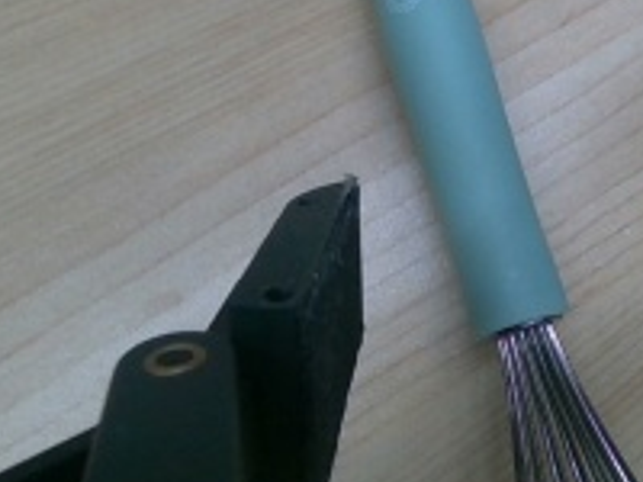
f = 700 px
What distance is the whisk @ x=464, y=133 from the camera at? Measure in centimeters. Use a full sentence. The camera depth at the whisk @ x=464, y=133 is 15.3 centimeters.
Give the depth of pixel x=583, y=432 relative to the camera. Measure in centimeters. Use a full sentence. Along the camera's viewing axis, pixel x=583, y=432 is 14.0 centimeters out.
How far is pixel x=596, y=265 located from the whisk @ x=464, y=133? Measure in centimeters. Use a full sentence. Between pixel x=596, y=265 and the whisk @ x=464, y=133, the distance is 5.0 centimeters.
